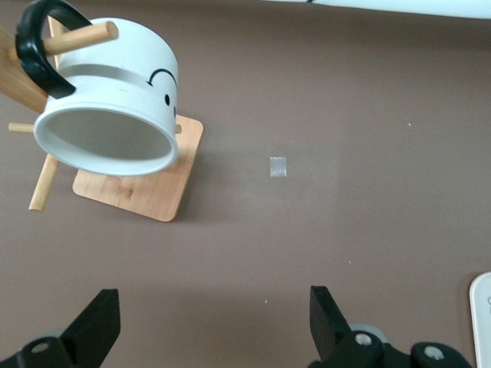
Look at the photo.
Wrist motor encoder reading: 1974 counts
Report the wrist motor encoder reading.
The wrist motor encoder reads 1974 counts.

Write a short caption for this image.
A gripper's view of a mug hanging on a rack.

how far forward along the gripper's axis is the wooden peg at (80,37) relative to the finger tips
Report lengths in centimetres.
around 1.8 centimeters

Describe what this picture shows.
A white mug with a black handle and a simple drawn face hangs on a wooden rack with a square base, on a plain brownish surface, with two black gripper fingers at the bottom of the view.

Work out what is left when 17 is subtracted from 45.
Subtracting 17 from 45 leaves 28.

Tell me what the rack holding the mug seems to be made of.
It seems to be made of light-coloured wood.

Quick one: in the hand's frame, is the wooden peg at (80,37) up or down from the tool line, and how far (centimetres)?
13.2 centimeters up

